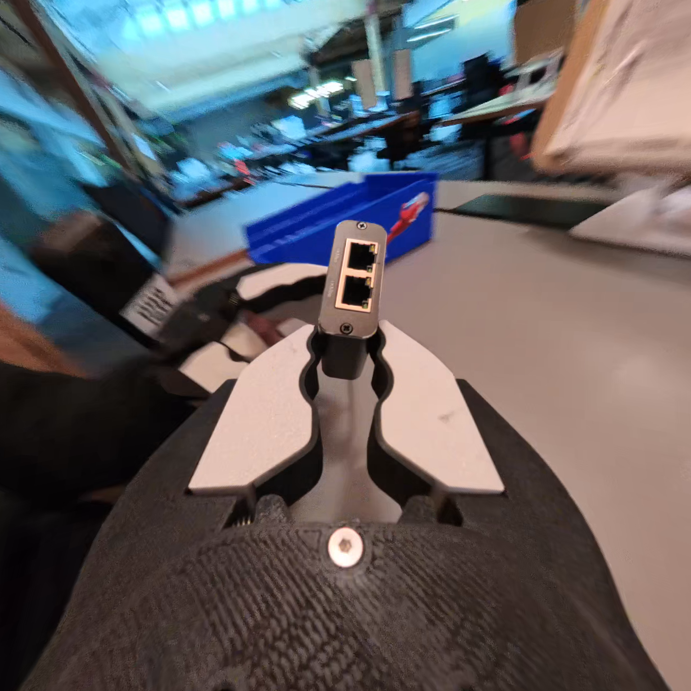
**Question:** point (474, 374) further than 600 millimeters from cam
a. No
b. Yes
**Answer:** a.

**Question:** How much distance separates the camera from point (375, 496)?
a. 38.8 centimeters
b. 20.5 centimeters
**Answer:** b.

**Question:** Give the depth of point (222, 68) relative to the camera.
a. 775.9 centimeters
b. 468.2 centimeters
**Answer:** b.

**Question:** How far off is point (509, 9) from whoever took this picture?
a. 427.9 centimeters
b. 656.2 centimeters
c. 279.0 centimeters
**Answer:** a.

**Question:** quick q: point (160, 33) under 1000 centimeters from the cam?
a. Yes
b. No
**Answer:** a.

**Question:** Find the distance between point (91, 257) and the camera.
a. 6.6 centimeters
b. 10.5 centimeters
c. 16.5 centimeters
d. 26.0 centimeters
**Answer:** c.

